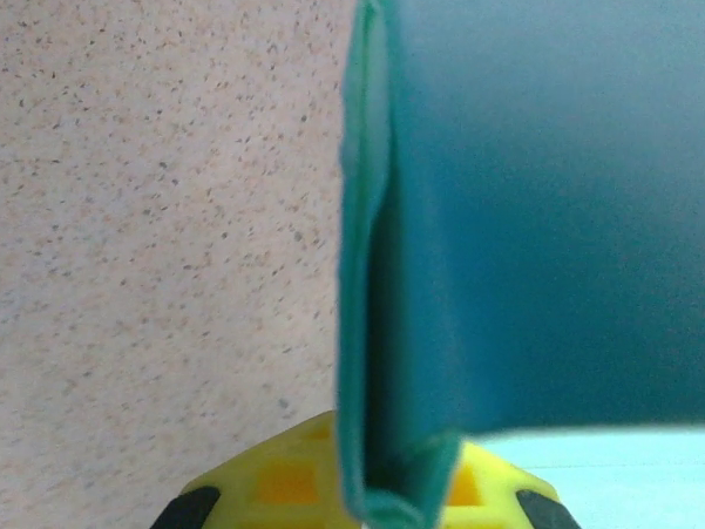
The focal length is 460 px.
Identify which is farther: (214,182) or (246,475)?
(214,182)

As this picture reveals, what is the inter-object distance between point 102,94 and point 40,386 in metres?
0.162

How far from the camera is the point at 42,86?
257mm

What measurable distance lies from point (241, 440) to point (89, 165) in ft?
0.553

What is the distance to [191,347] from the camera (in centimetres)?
23.7

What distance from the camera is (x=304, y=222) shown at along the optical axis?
0.238 metres

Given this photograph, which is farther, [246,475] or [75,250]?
[75,250]

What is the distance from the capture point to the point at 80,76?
0.256m

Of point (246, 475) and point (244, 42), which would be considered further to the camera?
point (244, 42)

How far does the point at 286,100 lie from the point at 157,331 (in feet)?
0.458

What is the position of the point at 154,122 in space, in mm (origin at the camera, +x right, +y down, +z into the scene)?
(-108, -77, 250)

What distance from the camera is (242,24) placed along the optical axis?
0.251 meters

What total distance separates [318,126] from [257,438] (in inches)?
6.46

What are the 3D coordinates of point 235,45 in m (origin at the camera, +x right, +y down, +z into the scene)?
(-0.064, -0.120, 0.250)

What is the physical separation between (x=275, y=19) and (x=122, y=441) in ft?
0.783

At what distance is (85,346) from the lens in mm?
242

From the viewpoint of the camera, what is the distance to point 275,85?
9.70 inches

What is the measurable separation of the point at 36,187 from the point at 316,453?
0.256 meters

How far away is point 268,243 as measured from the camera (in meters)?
0.239

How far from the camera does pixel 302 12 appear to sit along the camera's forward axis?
24.9cm

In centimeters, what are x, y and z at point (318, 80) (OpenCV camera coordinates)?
(-1.8, -9.8, 24.5)
